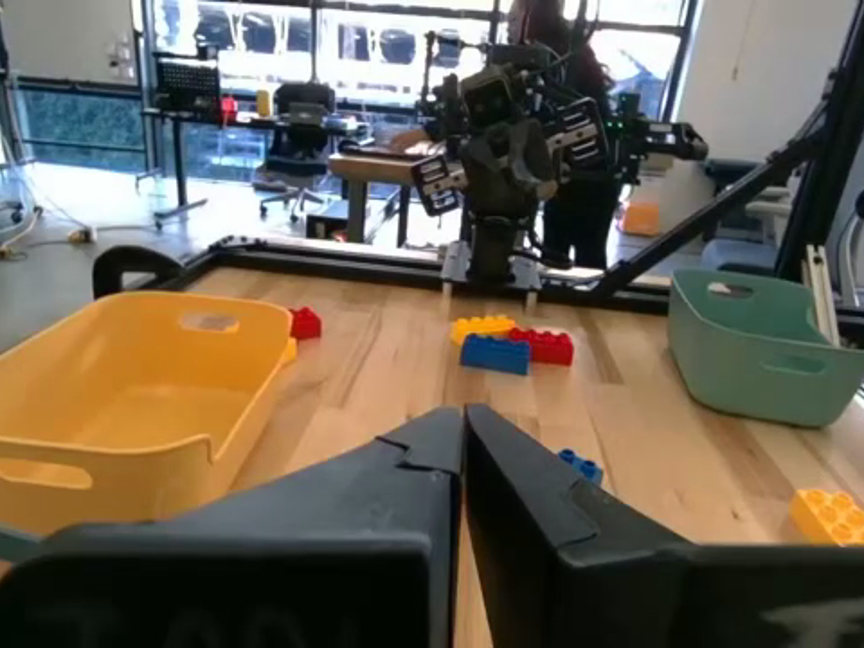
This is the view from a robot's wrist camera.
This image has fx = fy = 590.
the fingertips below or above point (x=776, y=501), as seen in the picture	Above.
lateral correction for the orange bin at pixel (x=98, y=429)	Left.
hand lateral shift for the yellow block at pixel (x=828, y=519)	Right 25 cm.
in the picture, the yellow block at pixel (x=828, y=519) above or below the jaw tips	Below.
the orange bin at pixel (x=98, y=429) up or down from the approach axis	Down.
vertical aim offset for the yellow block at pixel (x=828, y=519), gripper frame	Down 17 cm.
